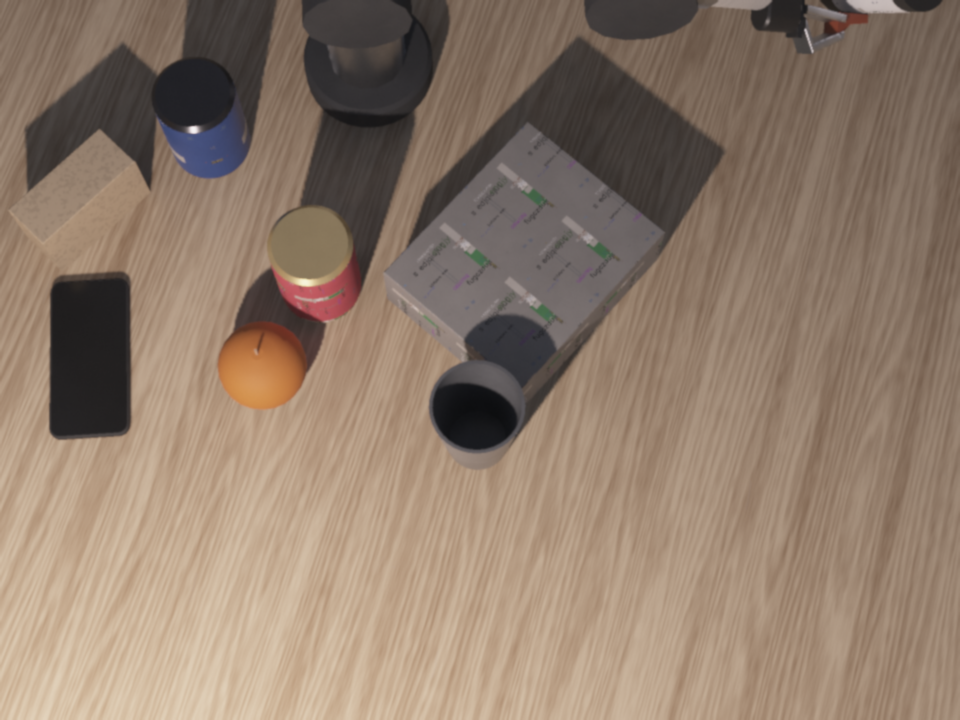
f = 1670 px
depth of pixel (71, 394)
I need it in meters. -> 1.50 meters
Estimate the distance that separates the phone near (89, 359) and pixel (201, 259). I need it in meters. -> 0.14 meters
How far is pixel (847, 55) from the box near (524, 261)? I need it in meters. -> 0.40 meters
